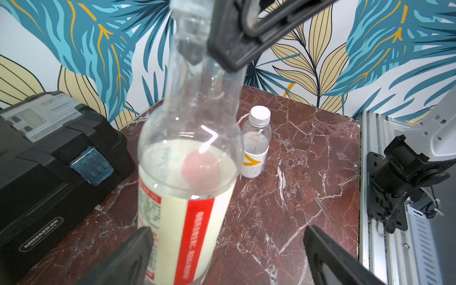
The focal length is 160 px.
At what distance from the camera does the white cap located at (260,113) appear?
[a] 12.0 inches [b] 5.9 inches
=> [a] 12.0 inches
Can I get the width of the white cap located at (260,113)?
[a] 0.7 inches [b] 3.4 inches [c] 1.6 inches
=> [c] 1.6 inches
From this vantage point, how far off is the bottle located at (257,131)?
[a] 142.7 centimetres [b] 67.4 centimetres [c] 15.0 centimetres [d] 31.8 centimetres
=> [d] 31.8 centimetres
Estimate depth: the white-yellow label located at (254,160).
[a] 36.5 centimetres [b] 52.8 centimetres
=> [a] 36.5 centimetres
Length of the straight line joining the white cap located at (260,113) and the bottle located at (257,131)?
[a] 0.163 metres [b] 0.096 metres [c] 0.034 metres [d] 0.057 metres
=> [c] 0.034 metres
